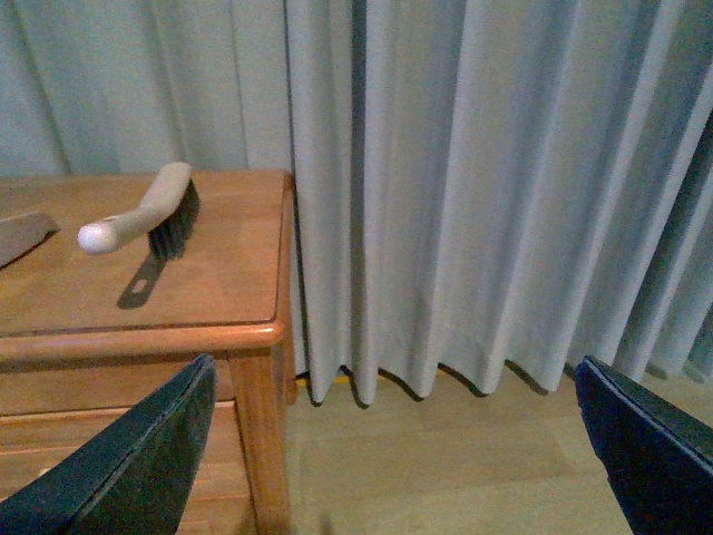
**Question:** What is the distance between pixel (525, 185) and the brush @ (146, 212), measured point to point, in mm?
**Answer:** 569 mm

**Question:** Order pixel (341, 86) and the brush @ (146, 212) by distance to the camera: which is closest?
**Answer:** the brush @ (146, 212)

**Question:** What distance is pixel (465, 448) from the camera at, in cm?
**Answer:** 88.1 cm

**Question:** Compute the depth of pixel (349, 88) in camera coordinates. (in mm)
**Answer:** 652 mm

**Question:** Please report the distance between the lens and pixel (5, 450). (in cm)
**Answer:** 40.1 cm

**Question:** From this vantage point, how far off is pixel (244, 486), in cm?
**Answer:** 47.8 cm

